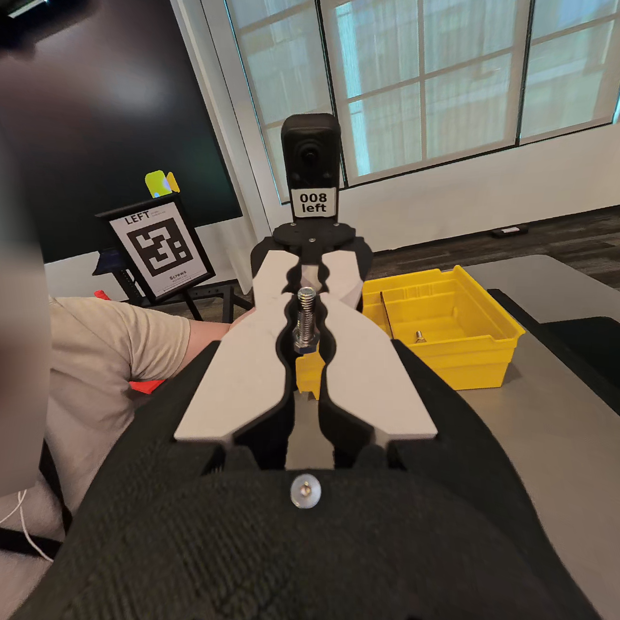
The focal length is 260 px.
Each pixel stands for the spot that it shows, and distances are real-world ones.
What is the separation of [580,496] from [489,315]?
0.212 metres

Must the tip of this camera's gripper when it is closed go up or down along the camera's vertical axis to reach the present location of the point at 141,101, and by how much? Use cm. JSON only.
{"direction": "up", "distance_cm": 94.1}

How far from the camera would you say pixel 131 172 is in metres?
1.339

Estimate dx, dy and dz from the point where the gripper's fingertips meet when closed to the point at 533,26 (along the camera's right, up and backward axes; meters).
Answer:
(1.712, 2.155, -1.840)

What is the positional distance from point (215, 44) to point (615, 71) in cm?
322.1

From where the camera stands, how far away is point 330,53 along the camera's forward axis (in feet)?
7.166

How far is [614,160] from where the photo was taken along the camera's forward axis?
2284 mm

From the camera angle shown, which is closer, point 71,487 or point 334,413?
point 334,413

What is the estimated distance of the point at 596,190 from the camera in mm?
2406

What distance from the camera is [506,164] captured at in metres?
2.388

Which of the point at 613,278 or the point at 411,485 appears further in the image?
the point at 613,278

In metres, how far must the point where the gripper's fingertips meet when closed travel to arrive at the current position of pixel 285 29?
3.054

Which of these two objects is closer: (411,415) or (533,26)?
(411,415)

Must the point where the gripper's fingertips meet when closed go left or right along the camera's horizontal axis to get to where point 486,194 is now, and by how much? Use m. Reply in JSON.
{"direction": "right", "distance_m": 1.711}

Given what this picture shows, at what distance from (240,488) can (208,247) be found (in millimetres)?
3128

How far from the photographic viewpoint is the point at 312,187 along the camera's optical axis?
0.725 ft

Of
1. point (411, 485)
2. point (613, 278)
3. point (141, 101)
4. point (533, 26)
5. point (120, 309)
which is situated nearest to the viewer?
point (411, 485)

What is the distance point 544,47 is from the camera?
203.3cm

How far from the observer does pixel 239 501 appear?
4.9 centimetres

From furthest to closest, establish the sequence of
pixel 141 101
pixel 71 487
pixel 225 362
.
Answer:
pixel 141 101 → pixel 71 487 → pixel 225 362

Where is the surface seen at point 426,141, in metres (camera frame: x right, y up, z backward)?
(1.080, 1.566, -2.419)

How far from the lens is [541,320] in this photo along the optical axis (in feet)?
1.483

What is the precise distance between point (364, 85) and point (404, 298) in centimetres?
261.9

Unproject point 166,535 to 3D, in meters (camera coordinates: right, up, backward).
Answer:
(-0.025, -0.039, -0.045)

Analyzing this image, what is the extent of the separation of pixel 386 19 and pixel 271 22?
0.929 m

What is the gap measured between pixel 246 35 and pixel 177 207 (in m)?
2.358

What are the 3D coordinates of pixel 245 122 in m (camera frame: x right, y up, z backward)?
(-0.601, 1.741, -2.416)
